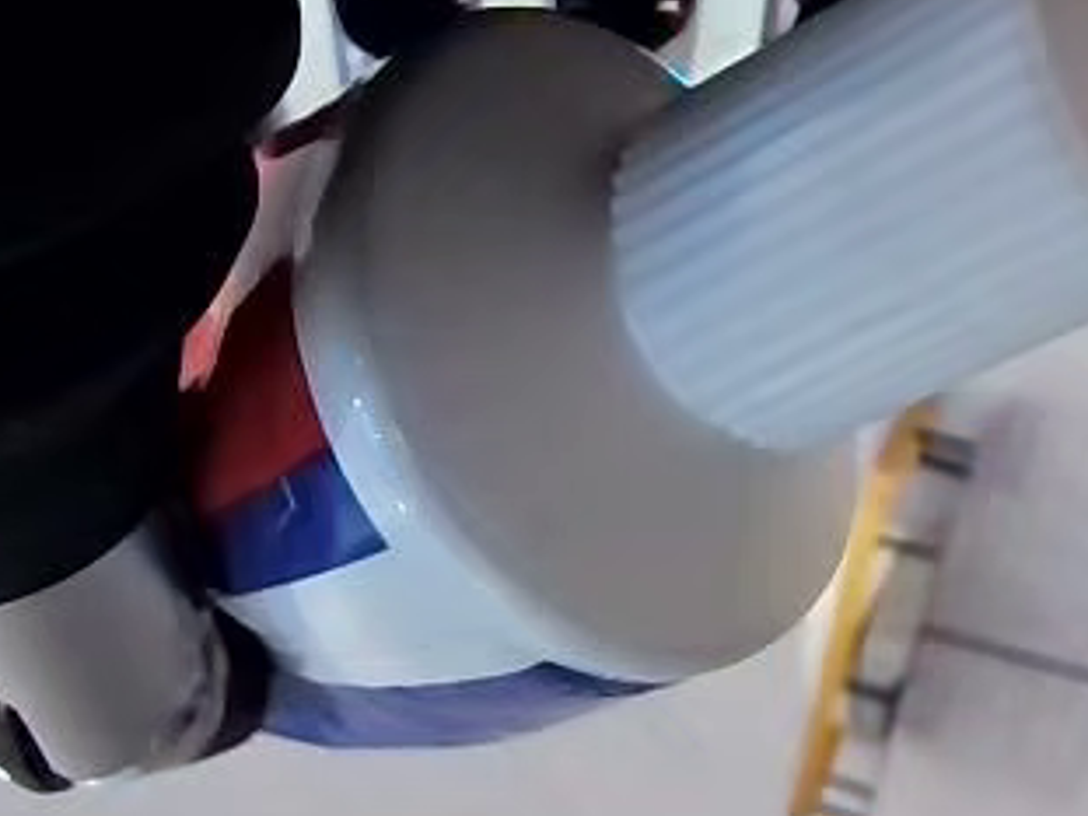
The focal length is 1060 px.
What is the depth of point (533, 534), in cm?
8.0
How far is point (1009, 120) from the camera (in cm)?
6.8
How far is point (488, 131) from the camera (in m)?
0.084
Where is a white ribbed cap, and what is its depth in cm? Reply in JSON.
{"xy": [960, 169], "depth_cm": 7.0}
